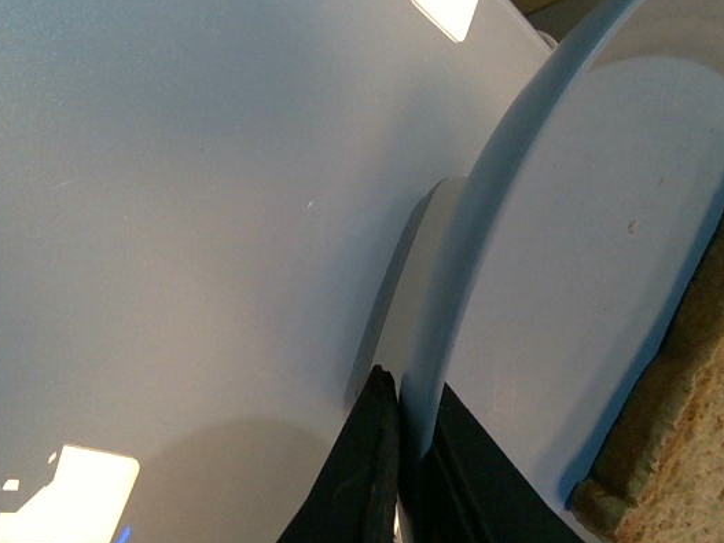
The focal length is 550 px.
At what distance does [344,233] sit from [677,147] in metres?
0.33

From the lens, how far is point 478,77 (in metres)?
0.54

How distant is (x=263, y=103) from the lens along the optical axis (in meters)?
0.41

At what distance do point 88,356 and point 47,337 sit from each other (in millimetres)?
27

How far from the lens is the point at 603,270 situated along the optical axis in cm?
13.5

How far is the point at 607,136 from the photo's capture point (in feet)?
0.41

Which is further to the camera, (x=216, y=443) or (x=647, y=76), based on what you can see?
(x=216, y=443)

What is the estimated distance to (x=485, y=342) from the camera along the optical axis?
11.9cm

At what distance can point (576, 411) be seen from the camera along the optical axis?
0.14m

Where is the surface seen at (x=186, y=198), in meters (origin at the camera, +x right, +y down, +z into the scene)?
(-0.120, -0.050, 0.372)

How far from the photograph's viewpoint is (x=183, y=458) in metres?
0.38

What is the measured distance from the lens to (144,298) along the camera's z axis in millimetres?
358

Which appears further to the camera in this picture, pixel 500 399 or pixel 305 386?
pixel 305 386

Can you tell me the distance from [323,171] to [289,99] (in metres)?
0.06

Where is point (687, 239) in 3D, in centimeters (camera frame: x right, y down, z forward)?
(8.9, -0.9, 15.0)

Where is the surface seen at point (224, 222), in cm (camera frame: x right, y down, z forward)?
(-9.8, -3.5, 38.9)

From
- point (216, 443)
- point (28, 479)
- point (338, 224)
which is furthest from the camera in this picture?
point (338, 224)

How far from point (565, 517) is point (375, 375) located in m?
0.09

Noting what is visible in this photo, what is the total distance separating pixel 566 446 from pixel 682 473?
0.03 m

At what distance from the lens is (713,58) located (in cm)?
13.4

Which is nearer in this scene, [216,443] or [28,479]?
[28,479]

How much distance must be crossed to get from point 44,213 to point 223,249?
0.12 metres

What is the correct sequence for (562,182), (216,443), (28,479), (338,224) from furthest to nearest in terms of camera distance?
(338,224)
(216,443)
(28,479)
(562,182)
